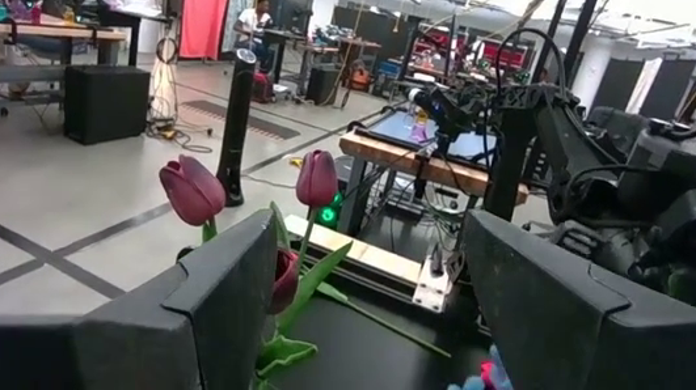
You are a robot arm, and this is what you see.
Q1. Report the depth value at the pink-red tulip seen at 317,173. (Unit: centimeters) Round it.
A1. Estimated at 33 cm.

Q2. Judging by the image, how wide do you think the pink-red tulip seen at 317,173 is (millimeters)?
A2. 30 mm, roughly.

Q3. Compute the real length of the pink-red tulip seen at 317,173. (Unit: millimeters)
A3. Best guess, 45 mm.

